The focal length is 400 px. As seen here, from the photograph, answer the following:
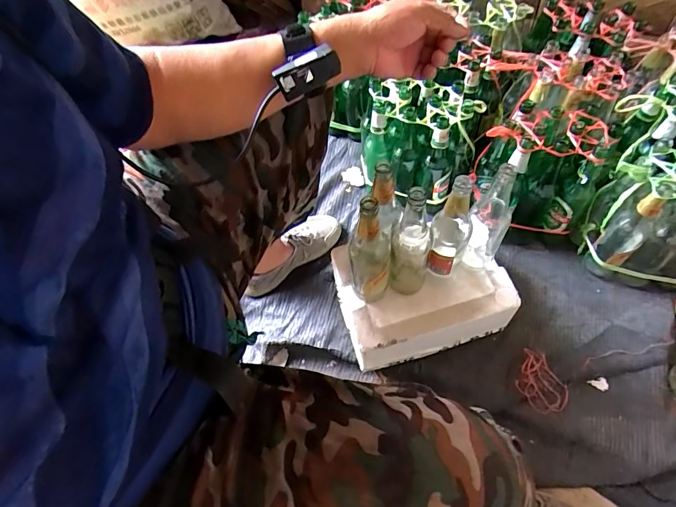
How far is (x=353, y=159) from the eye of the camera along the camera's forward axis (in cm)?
108.8

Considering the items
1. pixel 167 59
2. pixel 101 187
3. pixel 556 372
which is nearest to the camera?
pixel 101 187

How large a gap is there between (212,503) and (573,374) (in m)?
0.721

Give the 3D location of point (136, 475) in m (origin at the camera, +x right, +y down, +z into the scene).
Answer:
(-0.165, 0.183, 0.350)

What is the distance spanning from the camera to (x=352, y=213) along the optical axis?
1.019 meters

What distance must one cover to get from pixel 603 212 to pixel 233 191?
0.734 meters

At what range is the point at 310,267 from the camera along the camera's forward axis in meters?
0.941

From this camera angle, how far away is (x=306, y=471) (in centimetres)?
32.0

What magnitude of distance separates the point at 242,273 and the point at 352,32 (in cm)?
37.0

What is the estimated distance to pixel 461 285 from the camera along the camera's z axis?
760 millimetres

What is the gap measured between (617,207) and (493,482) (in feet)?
2.369

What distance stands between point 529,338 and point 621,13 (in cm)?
80.7

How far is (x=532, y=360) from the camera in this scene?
0.759 meters

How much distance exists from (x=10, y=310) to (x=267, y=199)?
0.400 meters

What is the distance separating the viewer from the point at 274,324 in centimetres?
88.6

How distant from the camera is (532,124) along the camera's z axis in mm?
781

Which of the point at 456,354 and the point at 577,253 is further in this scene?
the point at 577,253

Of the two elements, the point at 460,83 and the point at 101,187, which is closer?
the point at 101,187

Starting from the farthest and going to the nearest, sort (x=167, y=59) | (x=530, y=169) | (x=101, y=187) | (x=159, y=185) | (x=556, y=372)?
(x=530, y=169)
(x=556, y=372)
(x=159, y=185)
(x=167, y=59)
(x=101, y=187)

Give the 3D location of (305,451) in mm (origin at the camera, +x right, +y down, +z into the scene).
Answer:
(-26, 160, 330)

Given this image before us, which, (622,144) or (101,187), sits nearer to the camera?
(101,187)

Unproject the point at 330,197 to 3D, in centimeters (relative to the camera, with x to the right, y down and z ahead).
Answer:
(-1.6, -14.4, 104.1)

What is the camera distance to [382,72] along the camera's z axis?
0.527 meters
